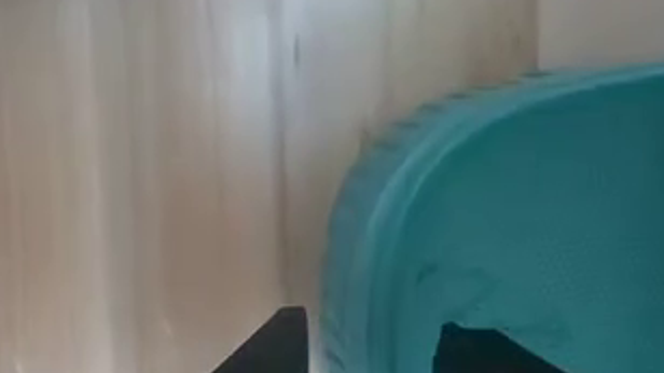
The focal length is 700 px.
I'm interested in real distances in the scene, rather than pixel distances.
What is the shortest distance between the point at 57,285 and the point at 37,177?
0.020 meters

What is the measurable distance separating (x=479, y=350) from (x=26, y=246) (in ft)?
0.263

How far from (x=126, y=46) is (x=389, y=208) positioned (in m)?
0.054

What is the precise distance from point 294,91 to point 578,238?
0.061 metres

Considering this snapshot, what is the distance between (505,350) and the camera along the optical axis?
0.088m

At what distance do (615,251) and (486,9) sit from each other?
0.054 m

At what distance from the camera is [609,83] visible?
13.3 centimetres

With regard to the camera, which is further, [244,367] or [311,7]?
[311,7]

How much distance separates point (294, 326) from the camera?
0.315ft

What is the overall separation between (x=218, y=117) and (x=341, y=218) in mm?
29

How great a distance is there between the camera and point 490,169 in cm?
12.8

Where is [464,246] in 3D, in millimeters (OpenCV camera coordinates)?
(24, 11, 129)

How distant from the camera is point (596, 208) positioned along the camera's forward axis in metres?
0.135

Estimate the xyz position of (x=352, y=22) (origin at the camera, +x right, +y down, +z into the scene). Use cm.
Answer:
(0.4, -3.1, 13.3)

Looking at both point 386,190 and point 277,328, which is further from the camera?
point 386,190

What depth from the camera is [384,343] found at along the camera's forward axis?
0.393 feet

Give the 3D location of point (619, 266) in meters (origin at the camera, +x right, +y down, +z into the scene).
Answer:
(0.056, 0.016, 0.138)

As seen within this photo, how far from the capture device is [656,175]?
0.137 m

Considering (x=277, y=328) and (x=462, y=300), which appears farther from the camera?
(x=462, y=300)

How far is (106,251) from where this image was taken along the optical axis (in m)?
0.125

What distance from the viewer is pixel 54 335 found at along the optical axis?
0.124m
